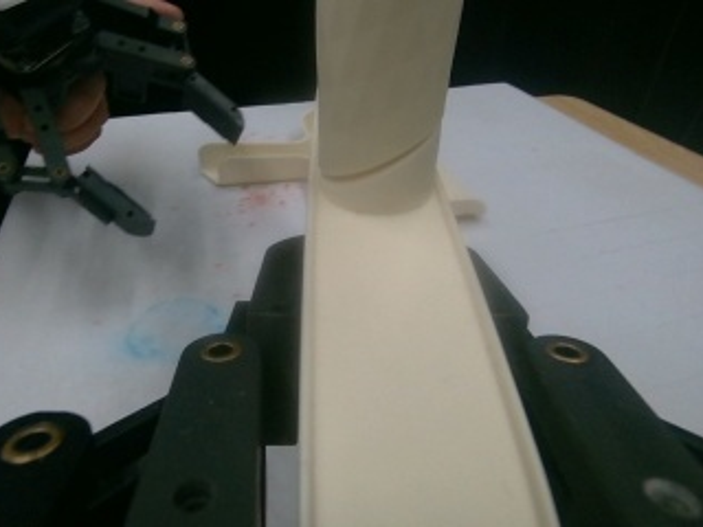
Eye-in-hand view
depth from camera for the spot at 190,402
2.4 in

Could you estimate how much farther the spot at 657,214 is from the camera than the spot at 378,438?
10.9 in

Where along the depth axis is the spot at 86,205, counting from the camera?
8.7 in

From the camera, how far is the spot at 592,60?
50.1 in

Which of the spot at 618,359 or the spot at 253,178 is the shorter distance from the camera?
the spot at 618,359

